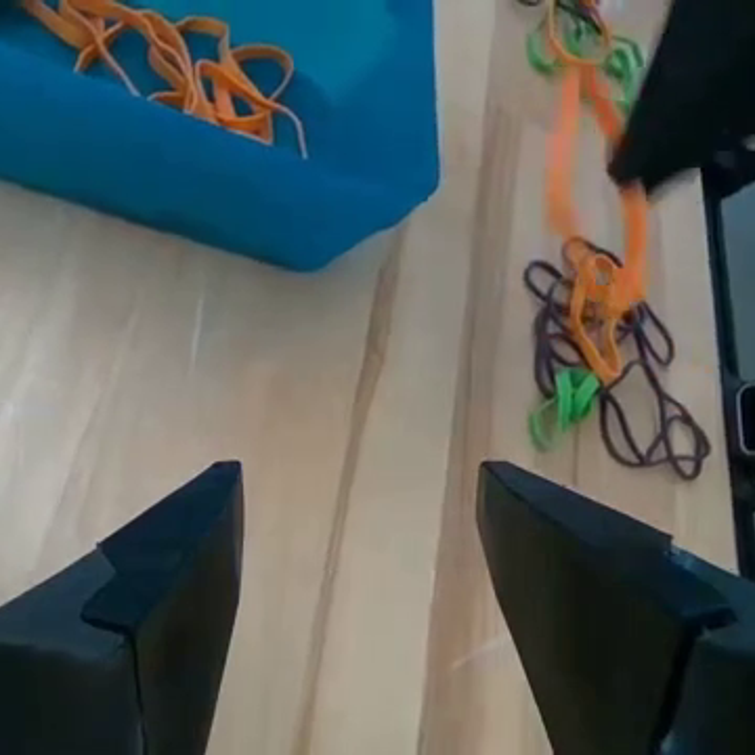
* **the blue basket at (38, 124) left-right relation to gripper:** left
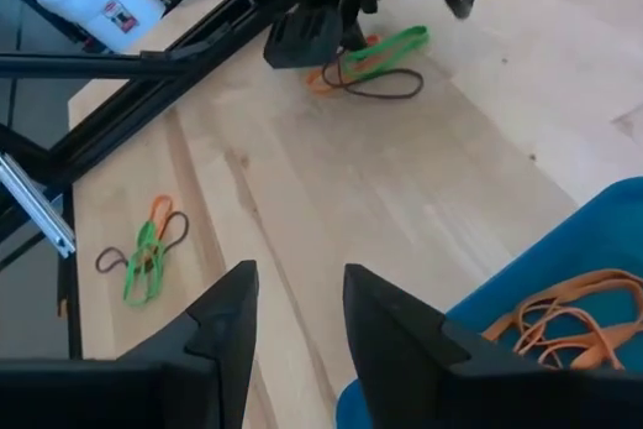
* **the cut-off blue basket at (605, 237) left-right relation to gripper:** right
